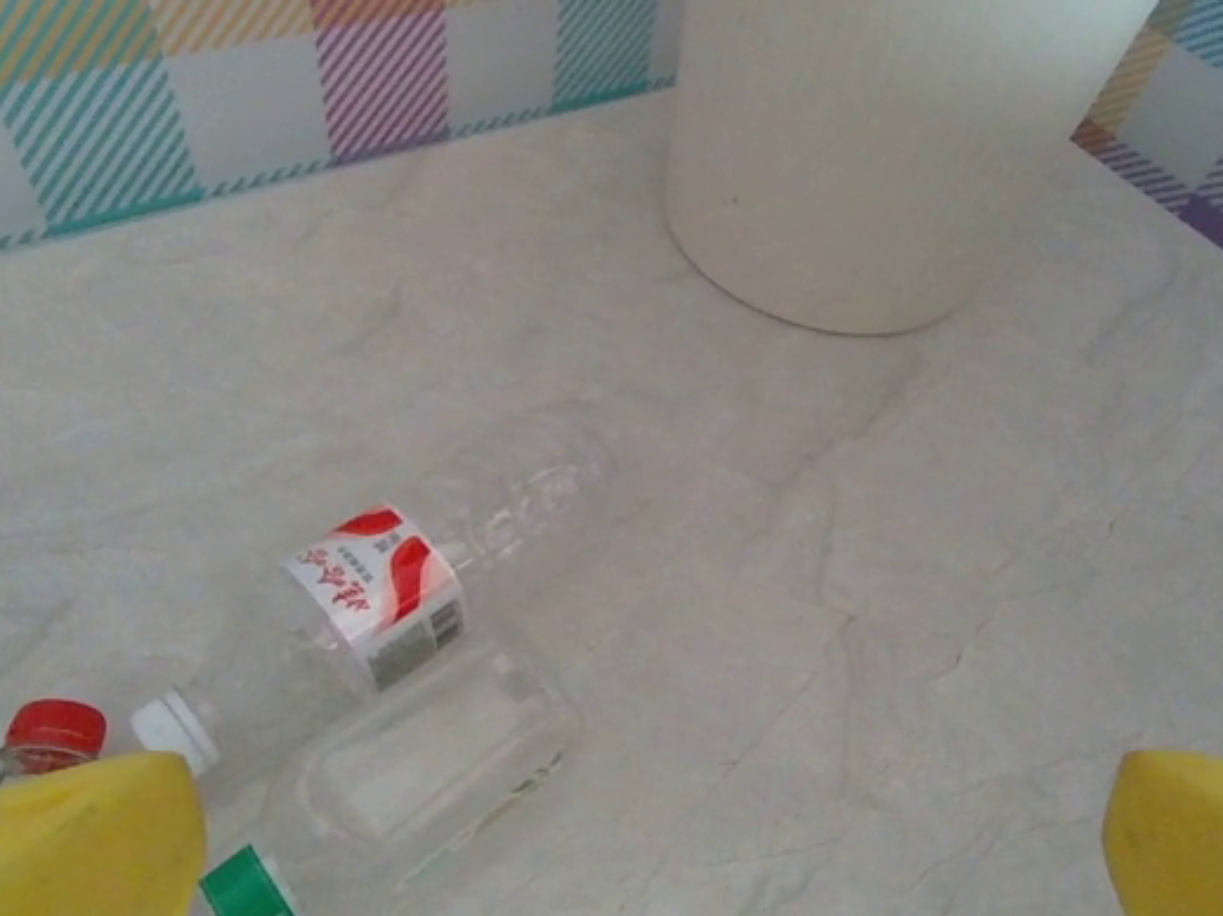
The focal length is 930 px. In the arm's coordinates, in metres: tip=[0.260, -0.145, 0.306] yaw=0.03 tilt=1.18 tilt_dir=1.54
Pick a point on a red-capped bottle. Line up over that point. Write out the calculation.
Red-capped bottle: at (53, 735)
Where the gripper would land: below the image
Gap right in the image ~ -0.175 m
Gap up in the image ~ 0.102 m
Image right, in the arm's axes = (cos(yaw), sin(yaw)) = (cos(0.03), sin(0.03)) = (1.000, 0.030)
Image up, in the arm's axes = (-sin(yaw), cos(yaw)) = (-0.030, 1.000)
Move = gap right * image right + gap up * image up = -0.175 * (1.000, 0.030) + 0.102 * (-0.030, 1.000) = (-0.178, 0.097) m
Goal = tip + move = (0.260, -0.145) + (-0.178, 0.097) = (0.082, -0.048) m
Length of the move = sqrt((-0.178)**2 + 0.097**2) = 0.203 m
Lined up before the move (within 0.02 m)? 0.203 >= 0.02, so no
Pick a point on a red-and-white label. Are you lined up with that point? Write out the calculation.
Red-and-white label: at (378, 586)
Where the gripper would land: below the image
Gap right in the image ~ -0.071 m
Gap up in the image ~ 0.158 m
Image right, in the arm's axes = (cos(yaw), sin(yaw)) = (cos(0.03), sin(0.03)) = (1.000, 0.030)
Image up, in the arm's axes = (-sin(yaw), cos(yaw)) = (-0.030, 1.000)
Move = gap right * image right + gap up * image up = -0.071 * (1.000, 0.030) + 0.158 * (-0.030, 1.000) = (-0.076, 0.156) m
Goal = tip + move = (0.260, -0.145) + (-0.076, 0.156) = (0.184, 0.011) m
Length of the move = sqrt((-0.076)**2 + 0.156**2) = 0.174 m
Lined up (within 0.02 m)? 0.174 >= 0.02, so no
